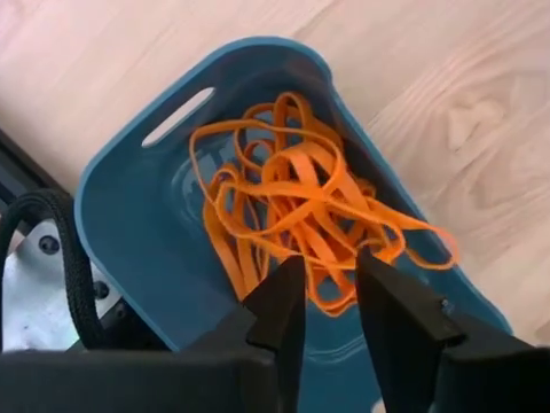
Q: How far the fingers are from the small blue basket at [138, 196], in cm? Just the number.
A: 9.0
